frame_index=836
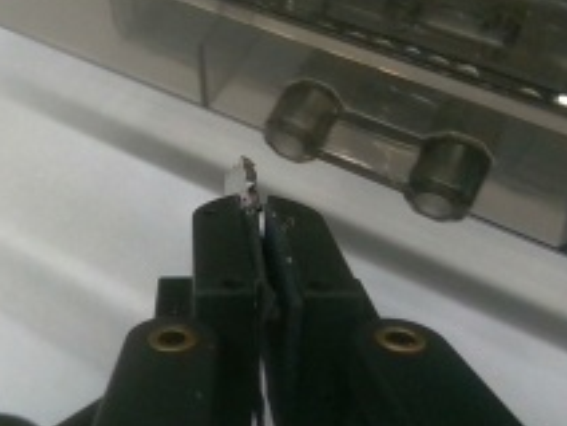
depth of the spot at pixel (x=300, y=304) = 0.078 m
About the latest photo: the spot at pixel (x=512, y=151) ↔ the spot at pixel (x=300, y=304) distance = 0.042 m
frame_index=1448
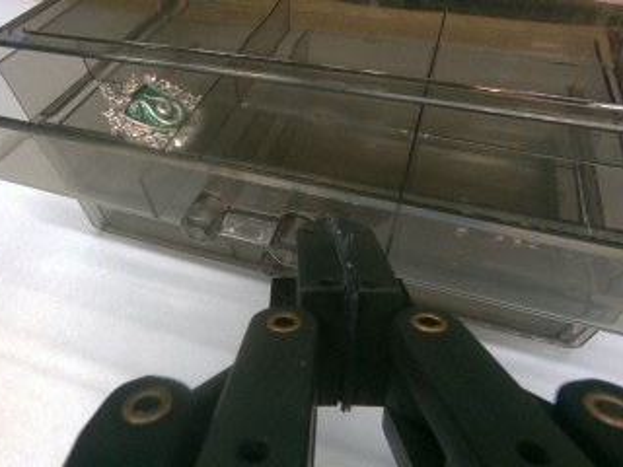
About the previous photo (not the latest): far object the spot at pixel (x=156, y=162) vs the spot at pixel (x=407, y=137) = the spot at pixel (x=156, y=162)
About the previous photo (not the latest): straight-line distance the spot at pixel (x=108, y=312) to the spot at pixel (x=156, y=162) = 0.057 m
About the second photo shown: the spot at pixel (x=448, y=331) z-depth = 0.071 m
